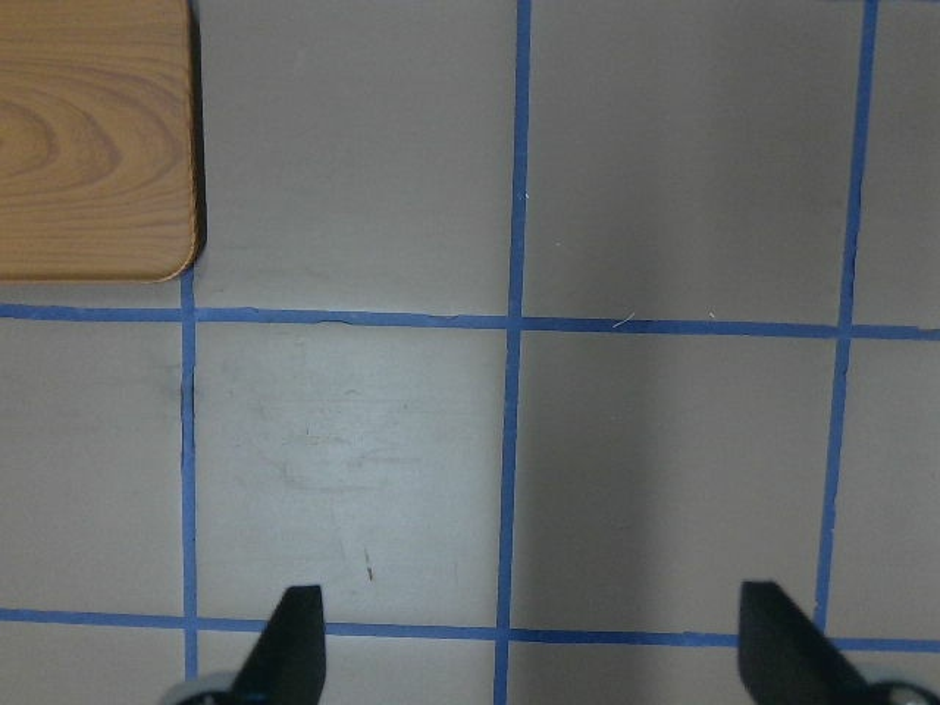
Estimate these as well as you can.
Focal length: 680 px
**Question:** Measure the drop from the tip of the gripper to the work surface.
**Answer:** 0.343 m

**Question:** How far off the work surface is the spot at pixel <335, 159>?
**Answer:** 0.000 m

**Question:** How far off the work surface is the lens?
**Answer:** 0.498 m

